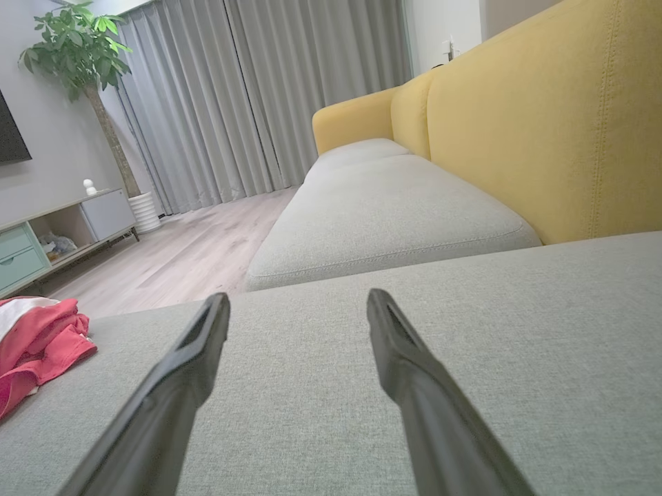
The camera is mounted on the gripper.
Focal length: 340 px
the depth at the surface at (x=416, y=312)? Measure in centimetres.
33.5 cm

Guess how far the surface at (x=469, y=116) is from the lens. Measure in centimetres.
99.0 cm

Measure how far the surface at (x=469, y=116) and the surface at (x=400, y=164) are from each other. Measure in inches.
13.8 in

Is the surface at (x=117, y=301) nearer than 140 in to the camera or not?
yes

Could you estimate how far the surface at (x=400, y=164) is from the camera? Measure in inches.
51.7 in

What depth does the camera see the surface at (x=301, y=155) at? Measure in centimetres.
376.2 cm

